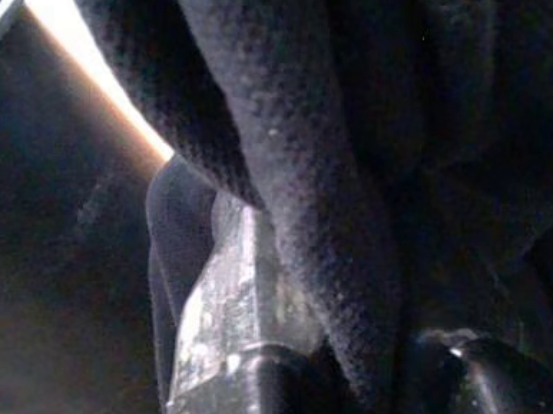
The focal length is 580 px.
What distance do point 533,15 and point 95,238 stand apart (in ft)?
0.95

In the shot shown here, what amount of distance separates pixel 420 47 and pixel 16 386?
0.986 feet

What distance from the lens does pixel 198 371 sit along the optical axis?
5.7 cm

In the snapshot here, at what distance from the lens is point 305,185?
0.176 ft

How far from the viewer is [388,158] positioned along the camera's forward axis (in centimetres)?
6.0

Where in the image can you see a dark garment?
[400,83]

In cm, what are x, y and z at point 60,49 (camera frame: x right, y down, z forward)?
(-12.3, -9.0, 33.0)

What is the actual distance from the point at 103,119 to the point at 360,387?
0.31 metres

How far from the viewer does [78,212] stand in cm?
30.8

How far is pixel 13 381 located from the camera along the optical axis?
29.4 cm

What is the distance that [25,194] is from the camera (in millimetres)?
283

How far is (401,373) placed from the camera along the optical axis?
0.193 feet

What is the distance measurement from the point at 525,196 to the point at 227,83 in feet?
0.14

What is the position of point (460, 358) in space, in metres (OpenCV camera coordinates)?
(0.017, 0.014, 0.054)

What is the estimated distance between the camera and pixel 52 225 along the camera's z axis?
29.4 centimetres
